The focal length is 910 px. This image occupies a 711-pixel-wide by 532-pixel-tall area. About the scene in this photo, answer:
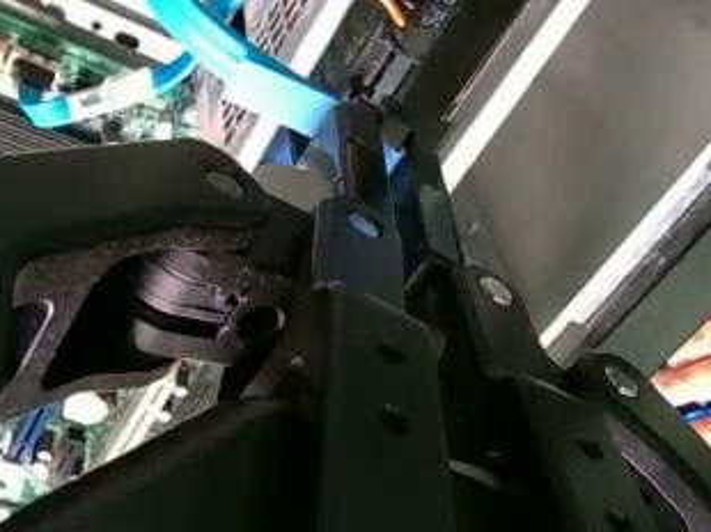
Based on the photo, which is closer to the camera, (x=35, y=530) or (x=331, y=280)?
(x=35, y=530)

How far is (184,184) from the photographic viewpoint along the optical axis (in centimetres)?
10.7

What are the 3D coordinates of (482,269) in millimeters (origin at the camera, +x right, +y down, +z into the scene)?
(18, 0, 133)

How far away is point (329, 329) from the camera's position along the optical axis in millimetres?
93

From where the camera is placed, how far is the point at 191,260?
0.350ft

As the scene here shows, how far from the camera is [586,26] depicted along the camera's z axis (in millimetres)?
280

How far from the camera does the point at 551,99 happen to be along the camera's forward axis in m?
0.286

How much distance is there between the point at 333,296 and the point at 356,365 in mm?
11

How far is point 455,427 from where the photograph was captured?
0.110m

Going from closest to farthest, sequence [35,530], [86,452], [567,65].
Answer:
[35,530]
[567,65]
[86,452]

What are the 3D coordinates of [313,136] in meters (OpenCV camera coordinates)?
(-0.008, -0.023, 0.163)

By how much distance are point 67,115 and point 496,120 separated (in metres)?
0.141

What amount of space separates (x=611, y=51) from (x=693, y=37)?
0.037 m

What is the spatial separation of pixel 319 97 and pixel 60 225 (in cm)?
7.8

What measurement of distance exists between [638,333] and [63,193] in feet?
0.484

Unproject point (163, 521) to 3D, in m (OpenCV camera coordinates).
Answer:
(-0.015, 0.020, 0.072)

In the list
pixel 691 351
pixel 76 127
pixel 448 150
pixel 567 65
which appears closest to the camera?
pixel 448 150

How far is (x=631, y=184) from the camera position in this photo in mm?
237

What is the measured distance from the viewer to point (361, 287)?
0.347ft

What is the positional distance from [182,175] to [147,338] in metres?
0.020

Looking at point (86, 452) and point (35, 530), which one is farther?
point (86, 452)

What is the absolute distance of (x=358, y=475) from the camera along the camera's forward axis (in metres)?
0.076

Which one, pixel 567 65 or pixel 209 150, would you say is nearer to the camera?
pixel 209 150
